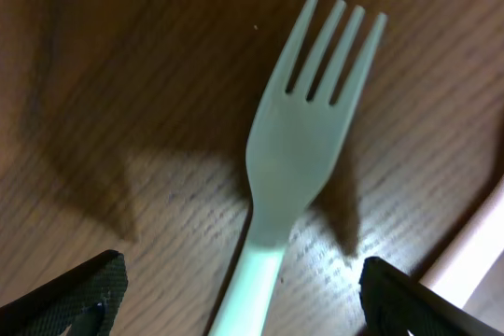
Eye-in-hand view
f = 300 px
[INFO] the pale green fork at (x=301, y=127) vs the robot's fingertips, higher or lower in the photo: higher
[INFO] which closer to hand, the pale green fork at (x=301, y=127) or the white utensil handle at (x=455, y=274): pale green fork
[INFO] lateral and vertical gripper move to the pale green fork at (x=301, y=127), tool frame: 0.7 inches right, 1.8 inches up
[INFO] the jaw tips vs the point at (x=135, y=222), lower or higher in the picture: lower
